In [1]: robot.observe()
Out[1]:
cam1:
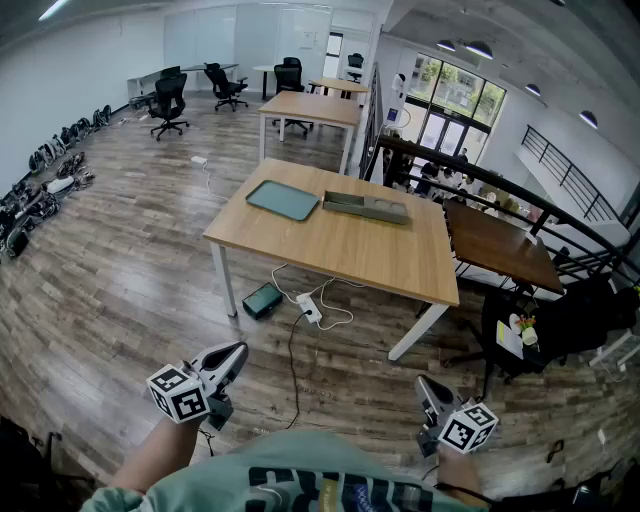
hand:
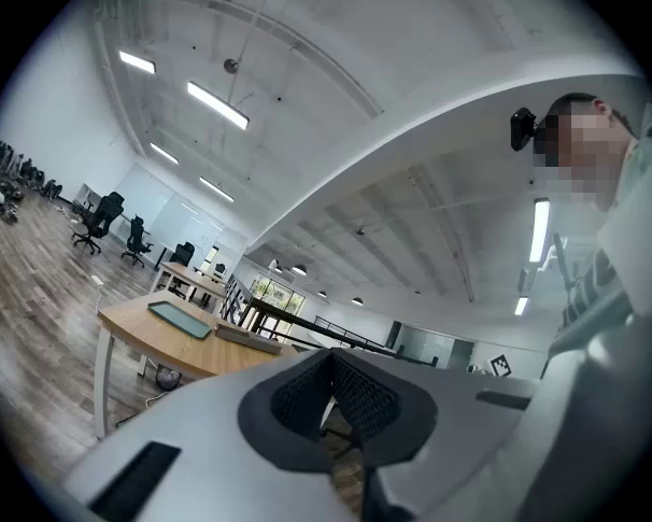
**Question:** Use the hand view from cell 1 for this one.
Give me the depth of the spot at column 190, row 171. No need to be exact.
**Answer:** About 4.2 m

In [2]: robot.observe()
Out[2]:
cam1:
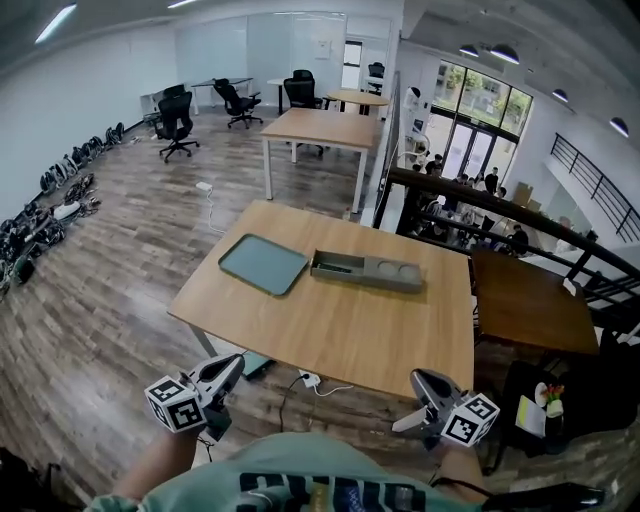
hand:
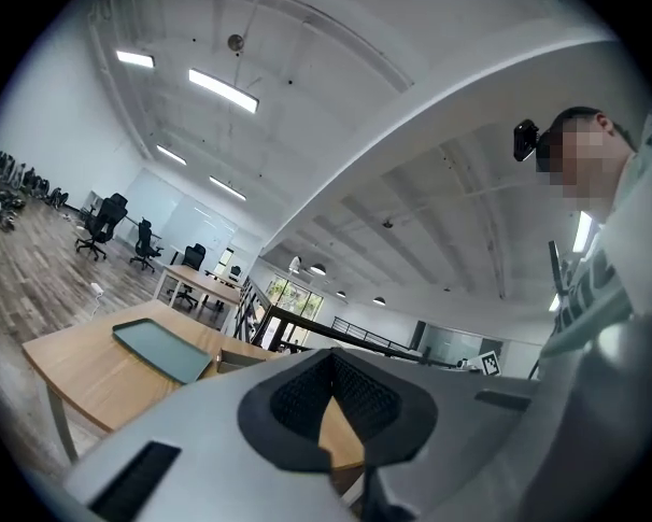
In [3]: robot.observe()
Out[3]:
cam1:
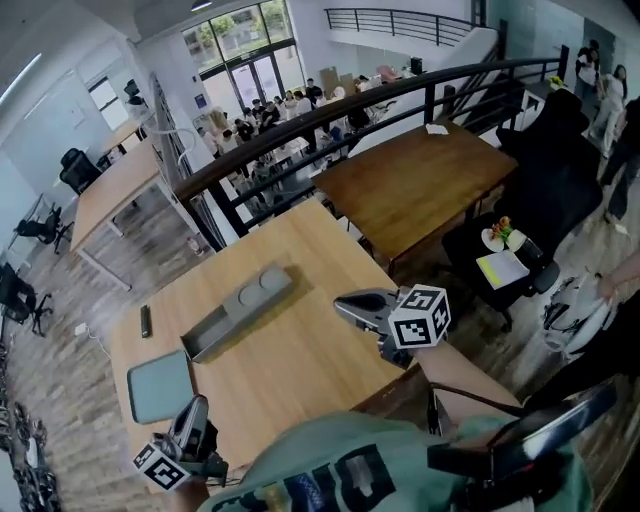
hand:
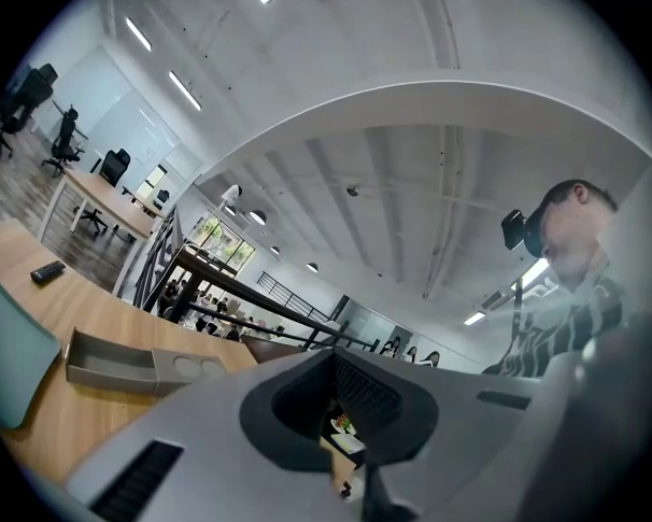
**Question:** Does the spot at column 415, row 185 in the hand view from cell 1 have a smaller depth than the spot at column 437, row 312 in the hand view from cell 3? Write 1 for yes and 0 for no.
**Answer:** 1

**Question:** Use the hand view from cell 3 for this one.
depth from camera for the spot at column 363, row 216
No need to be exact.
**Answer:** About 4.1 m

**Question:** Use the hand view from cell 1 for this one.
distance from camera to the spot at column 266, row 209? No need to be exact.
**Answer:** About 5.5 m

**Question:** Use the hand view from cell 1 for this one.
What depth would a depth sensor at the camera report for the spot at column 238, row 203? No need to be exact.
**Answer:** About 5.3 m

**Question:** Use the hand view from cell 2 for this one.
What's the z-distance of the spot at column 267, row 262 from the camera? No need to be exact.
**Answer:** About 7.8 m

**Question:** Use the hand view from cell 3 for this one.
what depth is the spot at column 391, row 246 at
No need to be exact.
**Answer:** About 4.1 m

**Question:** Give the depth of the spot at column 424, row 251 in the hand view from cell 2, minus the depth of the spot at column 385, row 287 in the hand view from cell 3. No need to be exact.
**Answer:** -1.9 m

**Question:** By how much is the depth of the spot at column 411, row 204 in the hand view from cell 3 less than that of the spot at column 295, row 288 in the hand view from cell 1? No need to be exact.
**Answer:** 5.3 m

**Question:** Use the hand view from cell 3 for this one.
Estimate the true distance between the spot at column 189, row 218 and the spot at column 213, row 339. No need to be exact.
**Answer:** About 7.3 m

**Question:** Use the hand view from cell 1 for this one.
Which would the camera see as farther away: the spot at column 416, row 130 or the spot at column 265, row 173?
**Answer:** The spot at column 265, row 173

